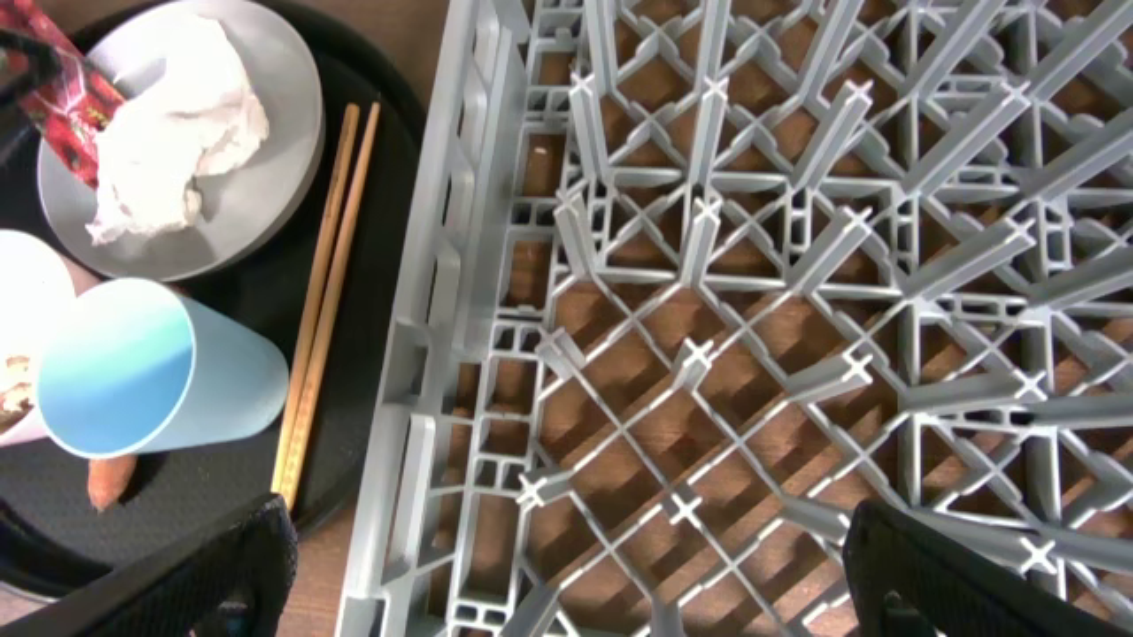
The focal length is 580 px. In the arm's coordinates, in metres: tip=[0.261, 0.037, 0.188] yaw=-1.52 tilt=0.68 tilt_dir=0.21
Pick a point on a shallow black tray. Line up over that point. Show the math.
Shallow black tray: at (64, 542)
Going straight down, the gripper lands at: (615, 482)
Error right in the picture ≈ -0.315 m
Error up in the picture ≈ -0.038 m
Picture right, in the arm's axes = (cos(yaw), sin(yaw)) = (cos(-1.52), sin(-1.52)) = (0.051, -0.999)
Picture up, in the arm's axes = (-sin(yaw), cos(yaw)) = (0.999, 0.051)
Move = error right · picture right + error up · picture up = -0.315 · (0.051, -0.999) + (-0.038) · (0.999, 0.051) = (-0.054, 0.313) m
New position = tip + move = (0.261, 0.037) + (-0.054, 0.313) = (0.207, 0.350) m
Length of the move = √((-0.054)² + 0.313²) = 0.318 m
Already lined up (within 0.02 m)? 0.318 ≥ 0.02, so no
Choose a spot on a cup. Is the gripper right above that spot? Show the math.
Cup: at (163, 379)
Going straight down, the gripper lands at: (615, 482)
Error right in the picture ≈ -0.238 m
Error up in the picture ≈ 0.050 m
Picture right, in the arm's axes = (cos(yaw), sin(yaw)) = (cos(-1.52), sin(-1.52)) = (0.051, -0.999)
Picture up, in the arm's axes = (-sin(yaw), cos(yaw)) = (0.999, 0.051)
Move = error right · picture right + error up · picture up = -0.238 · (0.051, -0.999) + 0.050 · (0.999, 0.051) = (0.038, 0.240) m
New position = tip + move = (0.261, 0.037) + (0.038, 0.240) = (0.299, 0.277) m
Length of the move = √(0.038² + 0.240²) = 0.243 m
Lined up (within 0.02 m)? 0.243 ≥ 0.02, so no
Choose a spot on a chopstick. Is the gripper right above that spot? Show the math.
Chopstick: at (328, 312)
Going straight down, the gripper lands at: (615, 482)
Error right in the picture ≈ -0.161 m
Error up in the picture ≈ 0.091 m
Picture right, in the arm's axes = (cos(yaw), sin(yaw)) = (cos(-1.52), sin(-1.52)) = (0.051, -0.999)
Picture up, in the arm's axes = (-sin(yaw), cos(yaw)) = (0.999, 0.051)
Move = error right · picture right + error up · picture up = -0.161 · (0.051, -0.999) + 0.091 · (0.999, 0.051) = (0.083, 0.165) m
New position = tip + move = (0.261, 0.037) + (0.083, 0.165) = (0.344, 0.202) m
Length of the move = √(0.083² + 0.165²) = 0.185 m
Lined up (within 0.02 m)? 0.185 ≥ 0.02, so no
